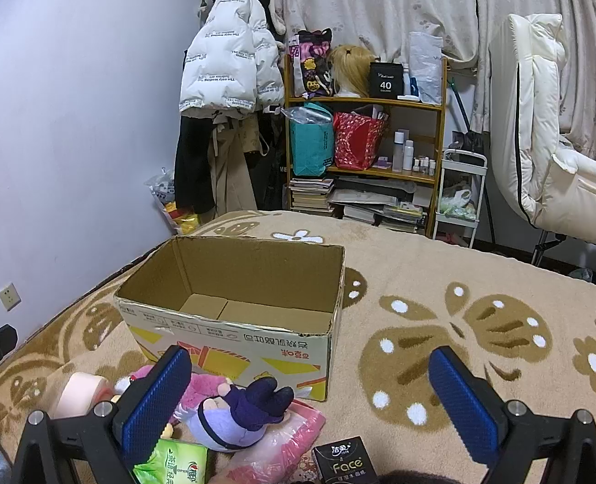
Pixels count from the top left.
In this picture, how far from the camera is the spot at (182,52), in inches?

approx. 46.7 in

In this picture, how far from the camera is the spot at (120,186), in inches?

approx. 44.1 in

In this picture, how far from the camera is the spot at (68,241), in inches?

approx. 36.2 in

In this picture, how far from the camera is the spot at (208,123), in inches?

approx. 44.5 in

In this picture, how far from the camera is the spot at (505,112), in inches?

approx. 26.6 in

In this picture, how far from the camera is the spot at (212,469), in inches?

approx. 7.8 in

